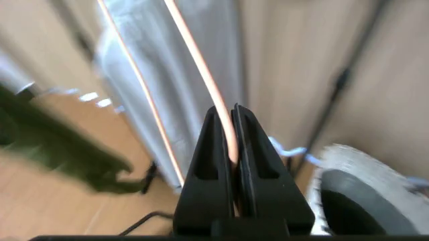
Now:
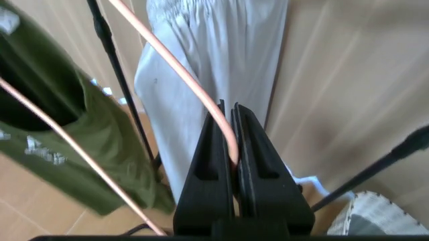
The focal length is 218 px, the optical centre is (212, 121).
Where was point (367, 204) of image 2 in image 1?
[339, 156]
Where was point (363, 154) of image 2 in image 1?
[332, 114]
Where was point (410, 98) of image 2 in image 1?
[349, 53]
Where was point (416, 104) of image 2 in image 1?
[356, 58]
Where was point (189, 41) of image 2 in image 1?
[133, 33]
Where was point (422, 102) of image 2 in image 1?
[359, 55]
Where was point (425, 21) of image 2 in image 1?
out of view
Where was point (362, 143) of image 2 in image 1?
[328, 104]
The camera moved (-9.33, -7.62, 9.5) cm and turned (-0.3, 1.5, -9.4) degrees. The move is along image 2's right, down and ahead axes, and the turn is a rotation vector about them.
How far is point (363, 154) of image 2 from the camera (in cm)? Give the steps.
Same point in image 1: (332, 114)
Lens distortion: small
Corrected for the turn = (332, 114) rotated by (0.3, -1.5, 9.4) degrees = (324, 132)
Disparity in x = 324 − 363 = -39 px
Pixels from centre = 324 − 212 = 112 px
Depth = (focal length × move right − pixels from centre × move ahead) ÷ disparity = (218 × (-9.33) − 112 × 9.5) ÷ (-39) = (-2033.94 − 1064) ÷ (-39) = -3097.94 ÷ (-39) = 79.4 cm
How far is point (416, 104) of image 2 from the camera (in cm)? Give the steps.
Same point in image 1: (356, 58)
Lens distortion: too large to triangulate
Estimated depth ≈ 55.7 cm
